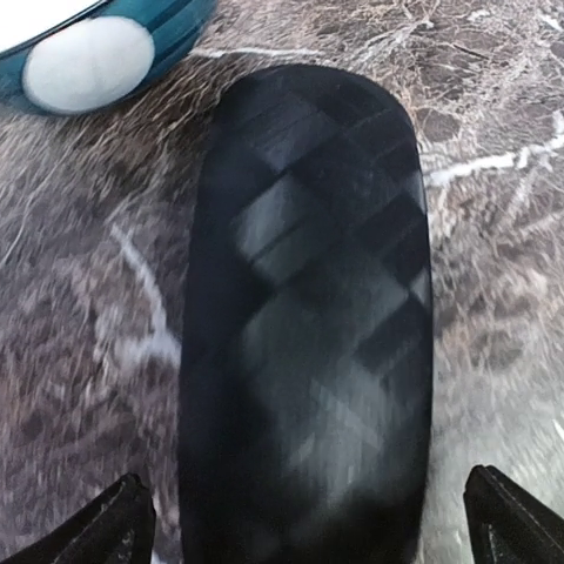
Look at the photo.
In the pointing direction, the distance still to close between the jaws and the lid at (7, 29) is 42 mm.
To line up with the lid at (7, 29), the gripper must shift left.
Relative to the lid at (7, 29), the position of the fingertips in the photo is lower.
